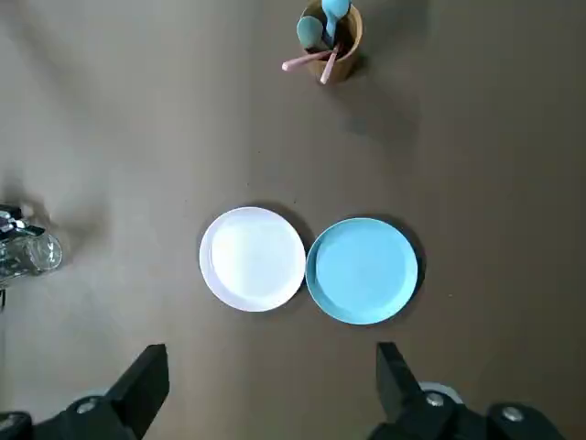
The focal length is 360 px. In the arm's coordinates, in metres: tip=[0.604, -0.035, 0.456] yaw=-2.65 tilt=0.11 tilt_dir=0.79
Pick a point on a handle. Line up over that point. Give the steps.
Handle: pixel (294, 63)
Going straight down, the gripper lands at: (319, 214)
Gap right in the image ≈ -0.018 m
Gap up in the image ≈ 0.189 m
Image right, in the arm's axes = (cos(yaw), sin(yaw)) = (cos(-2.65), sin(-2.65)) = (-0.882, -0.472)
Image up, in the arm's axes = (-sin(yaw), cos(yaw)) = (0.472, -0.882)
Move = gap right × image right + gap up × image up = -0.018 × (-0.882, -0.472) + 0.189 × (0.472, -0.882) = (0.105, -0.158) m
Target = tip + move = (0.604, -0.035) + (0.105, -0.158) = (0.709, -0.193) m
Distance to move = √(0.105² + (-0.158)²) = 0.190 m
Already lined up (within 0.02 m)? 0.190 ≥ 0.02, so no
